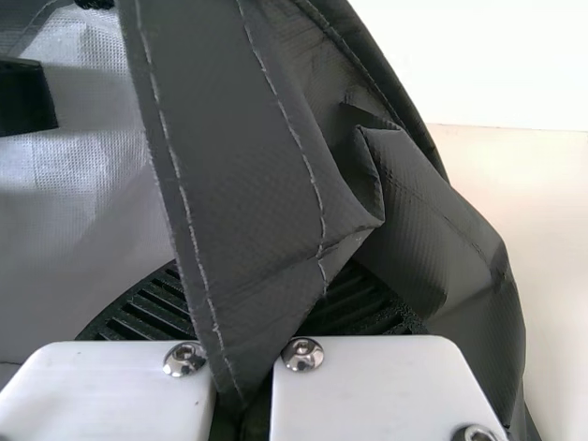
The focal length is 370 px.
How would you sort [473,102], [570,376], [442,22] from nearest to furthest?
[570,376]
[442,22]
[473,102]

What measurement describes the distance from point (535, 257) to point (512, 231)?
3.1 centimetres

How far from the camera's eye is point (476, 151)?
416 mm

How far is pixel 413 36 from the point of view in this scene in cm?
36.3

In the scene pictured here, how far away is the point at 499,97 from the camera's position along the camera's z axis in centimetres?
38.0

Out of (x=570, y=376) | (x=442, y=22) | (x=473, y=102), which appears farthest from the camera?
(x=473, y=102)

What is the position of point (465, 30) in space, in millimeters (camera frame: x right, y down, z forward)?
(157, -173, 332)

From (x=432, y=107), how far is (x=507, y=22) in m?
0.135

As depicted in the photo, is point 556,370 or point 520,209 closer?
point 556,370

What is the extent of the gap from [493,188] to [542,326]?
145 millimetres

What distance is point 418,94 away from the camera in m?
0.428

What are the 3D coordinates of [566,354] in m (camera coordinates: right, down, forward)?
(0.218, 0.107, 0.292)

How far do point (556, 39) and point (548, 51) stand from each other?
0.012 meters

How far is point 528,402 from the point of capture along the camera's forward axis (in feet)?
0.949

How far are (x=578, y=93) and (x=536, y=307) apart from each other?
0.200m

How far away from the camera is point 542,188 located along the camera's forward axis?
36.1cm

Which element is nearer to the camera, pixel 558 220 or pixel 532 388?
pixel 532 388

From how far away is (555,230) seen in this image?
1.107 ft

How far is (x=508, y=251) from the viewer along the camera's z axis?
349 mm

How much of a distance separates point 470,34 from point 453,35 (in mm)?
15

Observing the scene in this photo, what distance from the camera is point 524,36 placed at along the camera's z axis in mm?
312

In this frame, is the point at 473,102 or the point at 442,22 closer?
the point at 442,22

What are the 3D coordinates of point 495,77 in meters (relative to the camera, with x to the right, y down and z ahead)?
(0.200, -0.142, 0.361)
